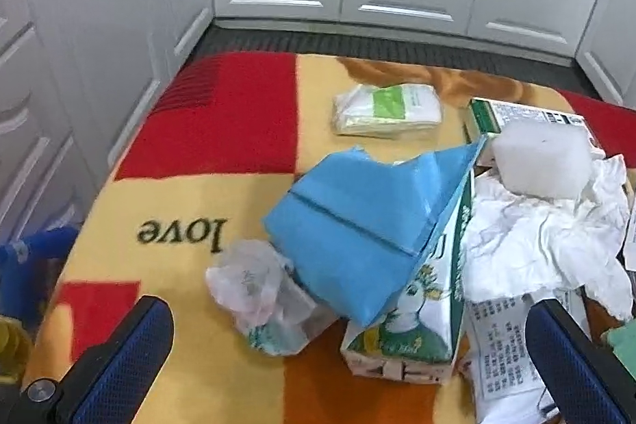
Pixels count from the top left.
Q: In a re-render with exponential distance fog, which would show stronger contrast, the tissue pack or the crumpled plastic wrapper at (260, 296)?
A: The crumpled plastic wrapper
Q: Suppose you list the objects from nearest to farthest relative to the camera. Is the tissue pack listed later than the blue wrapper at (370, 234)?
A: Yes
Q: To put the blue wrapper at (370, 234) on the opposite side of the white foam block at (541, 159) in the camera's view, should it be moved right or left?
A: Right
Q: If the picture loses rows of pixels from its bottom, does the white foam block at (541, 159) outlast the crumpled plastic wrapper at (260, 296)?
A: Yes
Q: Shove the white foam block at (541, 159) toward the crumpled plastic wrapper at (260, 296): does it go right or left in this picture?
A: Left
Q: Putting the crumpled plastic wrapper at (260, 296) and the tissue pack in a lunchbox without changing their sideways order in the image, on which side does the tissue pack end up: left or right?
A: Right
